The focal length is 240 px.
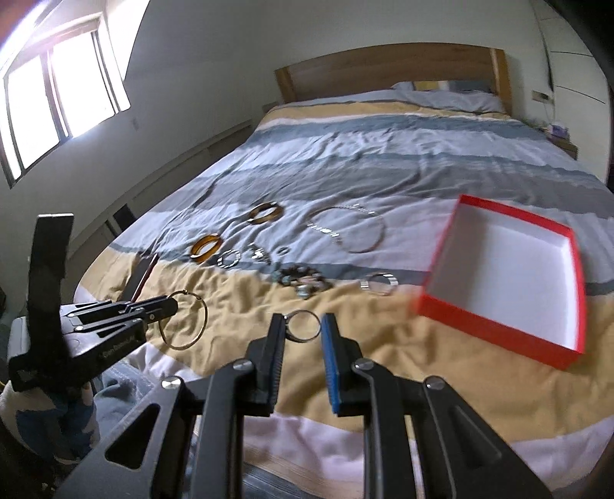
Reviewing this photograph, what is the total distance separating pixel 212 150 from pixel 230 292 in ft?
5.762

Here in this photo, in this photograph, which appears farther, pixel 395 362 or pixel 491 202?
pixel 491 202

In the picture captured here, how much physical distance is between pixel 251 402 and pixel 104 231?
1.535 m

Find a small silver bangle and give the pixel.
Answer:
(377, 283)

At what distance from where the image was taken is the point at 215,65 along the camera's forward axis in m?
1.405

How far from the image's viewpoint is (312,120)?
3.995 ft

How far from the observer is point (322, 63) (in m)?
1.348

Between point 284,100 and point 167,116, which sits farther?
point 284,100

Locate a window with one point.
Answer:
[53,104]

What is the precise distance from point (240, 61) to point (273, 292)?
2.266 meters

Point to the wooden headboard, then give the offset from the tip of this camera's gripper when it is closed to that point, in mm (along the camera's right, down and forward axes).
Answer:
(391,65), offset (616, -1401, 1027)

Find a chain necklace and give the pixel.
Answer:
(345, 230)

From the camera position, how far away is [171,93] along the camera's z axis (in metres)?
1.183

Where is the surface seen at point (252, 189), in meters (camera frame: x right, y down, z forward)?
(-0.137, -0.185, 0.602)

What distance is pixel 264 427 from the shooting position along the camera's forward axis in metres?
0.171

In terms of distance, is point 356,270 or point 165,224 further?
point 165,224

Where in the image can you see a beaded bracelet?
[303,277]

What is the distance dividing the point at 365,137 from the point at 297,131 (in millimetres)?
499

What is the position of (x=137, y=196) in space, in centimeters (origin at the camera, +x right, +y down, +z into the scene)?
(-105.7, -39.2, 118.6)

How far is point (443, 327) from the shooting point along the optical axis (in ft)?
0.661

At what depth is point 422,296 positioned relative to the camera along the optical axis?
20.2cm

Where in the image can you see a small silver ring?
(303, 324)

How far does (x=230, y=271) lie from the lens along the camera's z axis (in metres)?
0.363
